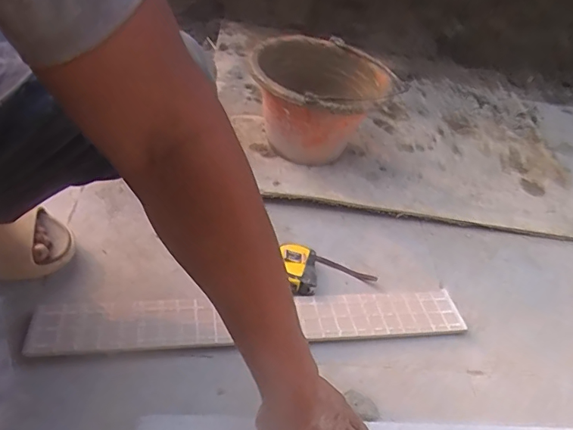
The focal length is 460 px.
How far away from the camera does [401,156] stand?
0.956 metres

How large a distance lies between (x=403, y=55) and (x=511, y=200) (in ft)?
1.647

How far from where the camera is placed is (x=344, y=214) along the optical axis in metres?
0.807

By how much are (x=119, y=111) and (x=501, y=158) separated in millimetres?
961

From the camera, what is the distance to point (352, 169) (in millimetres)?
891

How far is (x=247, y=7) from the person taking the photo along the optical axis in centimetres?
105.3

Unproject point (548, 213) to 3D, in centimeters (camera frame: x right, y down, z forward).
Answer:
(51.6, -0.4, 91.6)

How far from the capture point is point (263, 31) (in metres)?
1.087

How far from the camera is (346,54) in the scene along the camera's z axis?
880mm

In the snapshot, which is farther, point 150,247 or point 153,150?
point 150,247

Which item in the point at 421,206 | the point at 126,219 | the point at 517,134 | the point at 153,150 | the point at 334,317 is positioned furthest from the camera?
the point at 517,134

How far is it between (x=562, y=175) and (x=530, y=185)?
11.6cm

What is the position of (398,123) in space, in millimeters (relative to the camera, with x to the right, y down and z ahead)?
(252, -205, 1046)

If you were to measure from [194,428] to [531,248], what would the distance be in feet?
2.231

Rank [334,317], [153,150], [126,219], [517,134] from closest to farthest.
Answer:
[153,150] < [334,317] < [126,219] < [517,134]

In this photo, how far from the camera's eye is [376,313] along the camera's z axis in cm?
67.9

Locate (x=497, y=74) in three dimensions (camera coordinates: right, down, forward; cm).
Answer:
(55.6, -37.0, 122.5)

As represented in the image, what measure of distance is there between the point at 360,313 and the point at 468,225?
0.316m

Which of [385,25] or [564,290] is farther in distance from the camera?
[385,25]

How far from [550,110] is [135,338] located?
1.172m

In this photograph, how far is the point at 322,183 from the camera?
0.834m

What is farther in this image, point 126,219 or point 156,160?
point 126,219

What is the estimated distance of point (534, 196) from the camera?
0.944 metres
